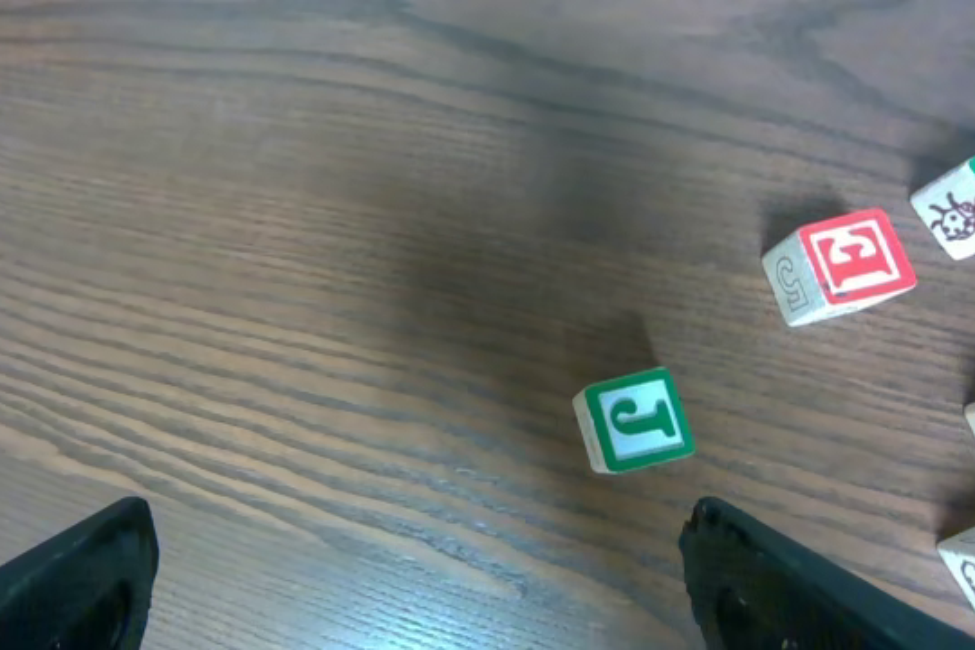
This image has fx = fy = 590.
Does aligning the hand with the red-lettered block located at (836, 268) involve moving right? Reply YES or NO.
YES.
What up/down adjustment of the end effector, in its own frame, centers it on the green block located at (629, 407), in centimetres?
3.9 cm down.
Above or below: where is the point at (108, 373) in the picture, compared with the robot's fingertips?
Above.
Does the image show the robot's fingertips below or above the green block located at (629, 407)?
Below.
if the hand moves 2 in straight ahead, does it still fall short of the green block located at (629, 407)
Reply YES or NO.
YES.
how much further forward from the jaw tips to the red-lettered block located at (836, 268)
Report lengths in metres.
~0.116 m.
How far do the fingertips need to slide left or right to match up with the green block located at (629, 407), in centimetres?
7.3 cm right.
